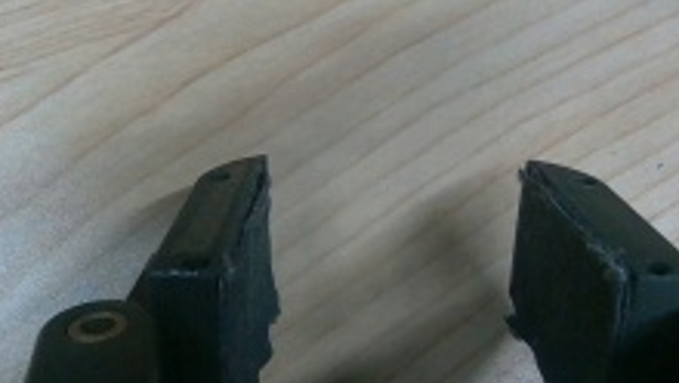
- Measure how far pixel [655, 356] and pixel [63, 41] are from each other. (Unit: centimetres) Round it.
- 11 cm
- Please compare pixel [63, 41] and pixel [655, 356] and say which is nearer to the camera.
- pixel [655, 356]
- distance from camera to pixel [337, 137]? (Unit: centimetres) Round it.
- 12 cm
- Could you estimate how far pixel [347, 146] is from the camera? (Unit: centimetres) Round it.
- 12 cm
- How far into the scene is pixel [479, 84], counting from the camera? (Unit: centimetres) Round it.
- 13 cm
